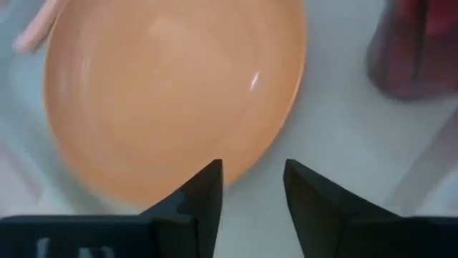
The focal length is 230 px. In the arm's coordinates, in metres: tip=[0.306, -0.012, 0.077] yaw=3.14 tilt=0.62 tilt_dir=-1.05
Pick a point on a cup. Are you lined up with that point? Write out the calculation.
Cup: at (419, 43)
Spot straight below the gripper: (278, 170)
Error right in the image ≈ 0.083 m
Error up in the image ≈ 0.066 m
Image right, in the arm's axes = (cos(yaw), sin(yaw)) = (cos(3.14), sin(3.14)) = (-1.000, 0.002)
Image up, in the arm's axes = (-sin(yaw), cos(yaw)) = (-0.002, -1.000)
Move = error right · image right + error up · image up = 0.083 · (-1.000, 0.002) + 0.066 · (-0.002, -1.000) = (-0.083, -0.066) m
New position = tip + move = (0.306, -0.012) + (-0.083, -0.066) = (0.223, -0.078) m
Length of the move = √((-0.083)² + (-0.066)²) = 0.106 m
Lined up (within 0.02 m)? 0.106 ≥ 0.02, so no
